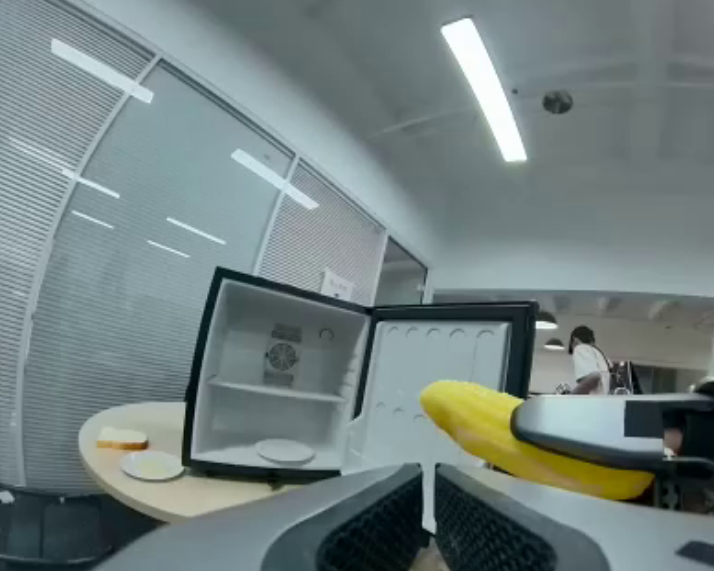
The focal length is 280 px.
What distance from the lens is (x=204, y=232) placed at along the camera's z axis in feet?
4.982

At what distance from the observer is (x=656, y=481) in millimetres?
61

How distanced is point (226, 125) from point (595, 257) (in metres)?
3.093

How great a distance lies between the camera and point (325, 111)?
212.3 cm

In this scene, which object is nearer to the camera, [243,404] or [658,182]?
[243,404]

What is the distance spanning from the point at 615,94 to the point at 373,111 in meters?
2.160

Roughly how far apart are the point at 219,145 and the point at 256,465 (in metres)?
1.679

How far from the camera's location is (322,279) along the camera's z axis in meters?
2.107

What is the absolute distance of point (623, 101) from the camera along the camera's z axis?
1470 mm

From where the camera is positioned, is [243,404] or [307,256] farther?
[307,256]

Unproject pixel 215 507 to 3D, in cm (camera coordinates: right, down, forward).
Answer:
(-29.4, 40.4, 42.3)

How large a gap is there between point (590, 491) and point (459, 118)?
9.813 ft

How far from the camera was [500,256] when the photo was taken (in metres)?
2.700

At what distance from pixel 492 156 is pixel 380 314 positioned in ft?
9.275

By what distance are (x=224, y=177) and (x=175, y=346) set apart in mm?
970

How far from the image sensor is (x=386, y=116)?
2.627 metres

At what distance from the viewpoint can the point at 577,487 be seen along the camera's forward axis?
0.286 ft

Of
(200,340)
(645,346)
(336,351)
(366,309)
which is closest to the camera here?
(200,340)

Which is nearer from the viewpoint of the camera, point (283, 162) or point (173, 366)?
point (173, 366)

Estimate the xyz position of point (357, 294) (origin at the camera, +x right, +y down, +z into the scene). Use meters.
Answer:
(-0.003, 0.076, 2.354)

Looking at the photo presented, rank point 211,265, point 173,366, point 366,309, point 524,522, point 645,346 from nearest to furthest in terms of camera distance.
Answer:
1. point 524,522
2. point 366,309
3. point 173,366
4. point 211,265
5. point 645,346

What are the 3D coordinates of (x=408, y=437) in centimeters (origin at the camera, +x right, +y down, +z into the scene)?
(9.2, 29.9, 48.7)

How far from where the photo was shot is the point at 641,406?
76 millimetres
